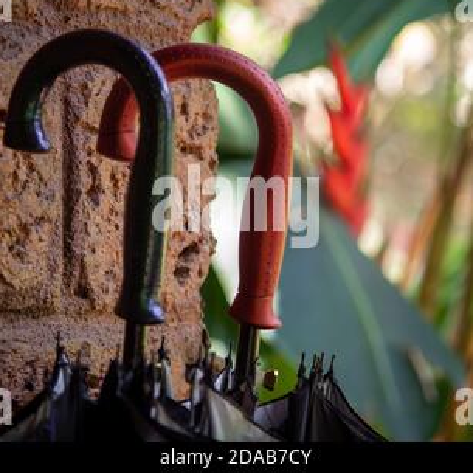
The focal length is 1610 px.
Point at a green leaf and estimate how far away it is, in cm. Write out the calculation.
Location: (363, 332)
Endpoints: (293, 248), (433, 430)
Size in the image = sqrt((433 - 293)^2 + (430 - 248)^2) = 230 px
True size ≈ 22.0 cm
Distance = focal length * true size / size in the image = 1610 * 22.0 / 230 = 154.0 cm
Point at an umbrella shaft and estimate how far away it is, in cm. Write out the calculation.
Location: (247, 354)
Endpoints: (245, 380), (250, 326)
Size in the image = sqrt((250 - 245)^2 + (380 - 326)^2) = 54 px
True size ≈ 2.8 cm
Distance = focal length * true size / size in the image = 1610 * 2.8 / 54 = 83.5 cm
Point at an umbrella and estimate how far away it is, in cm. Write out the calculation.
Location: (138, 231)
Endpoints: (95, 30), (113, 436)
Size in the image = sqrt((113 - 95)^2 + (436 - 30)^2) = 406 px
True size ≈ 19.0 cm
Distance = focal length * true size / size in the image = 1610 * 19.0 / 406 = 75.3 cm
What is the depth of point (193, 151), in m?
0.967
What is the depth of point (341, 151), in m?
1.726
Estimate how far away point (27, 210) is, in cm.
88.4
